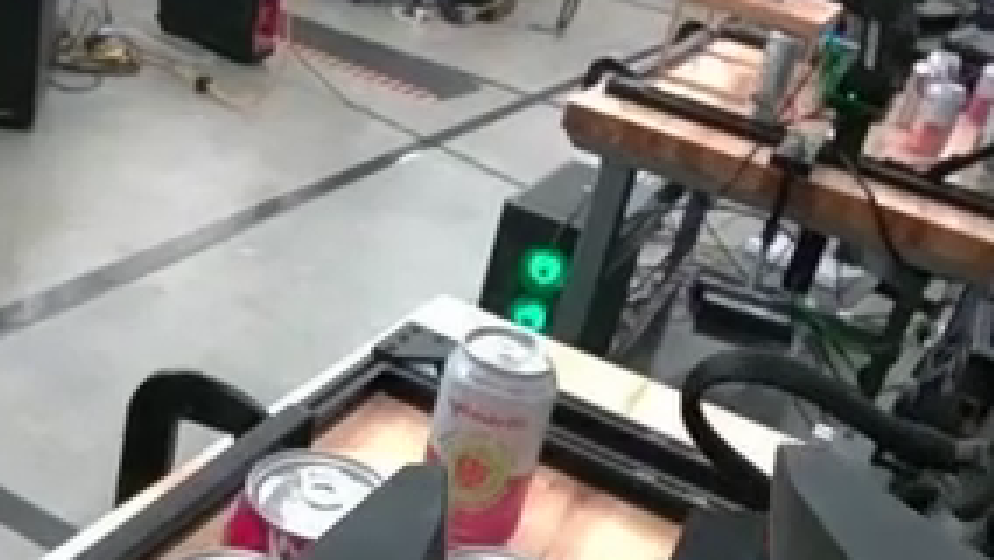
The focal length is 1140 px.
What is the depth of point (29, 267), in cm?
278.3
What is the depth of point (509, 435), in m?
0.634
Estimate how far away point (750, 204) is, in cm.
172.8
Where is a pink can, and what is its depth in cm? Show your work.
Pixel: (491, 432)
Edges: (433, 421), (541, 449)
Size in the image = √((541 − 433)² + (449 − 421)²) = 112 px
Actual size ≈ 6.4 cm
Depth = focal length × actual size / size in the image = 1140 × 6.4 / 112 = 65.1 cm
